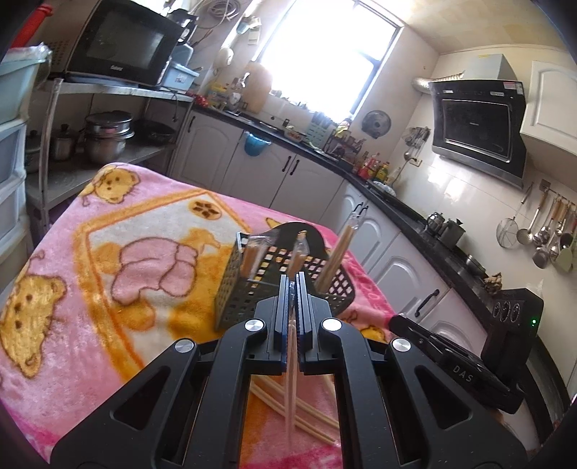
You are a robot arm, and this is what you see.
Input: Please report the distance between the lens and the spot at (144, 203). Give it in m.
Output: roughly 0.42 meters
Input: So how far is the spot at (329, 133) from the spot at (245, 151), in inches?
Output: roughly 36 inches
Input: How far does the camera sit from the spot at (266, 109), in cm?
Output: roughly 184 centimeters
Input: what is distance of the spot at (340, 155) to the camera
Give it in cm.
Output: roughly 193 centimeters
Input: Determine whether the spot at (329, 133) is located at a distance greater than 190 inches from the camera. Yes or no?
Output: no
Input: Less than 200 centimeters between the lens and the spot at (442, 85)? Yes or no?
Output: yes
